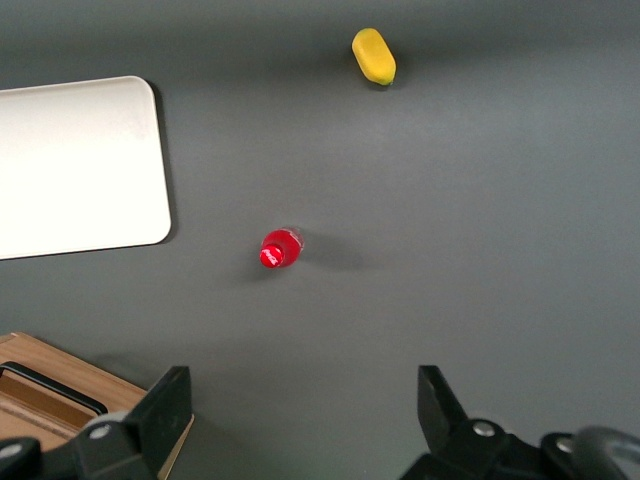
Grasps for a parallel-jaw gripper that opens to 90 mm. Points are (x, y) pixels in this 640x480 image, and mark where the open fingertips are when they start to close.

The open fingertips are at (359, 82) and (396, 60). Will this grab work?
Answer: Yes

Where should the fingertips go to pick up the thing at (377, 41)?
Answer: [[348, 47], [398, 72]]

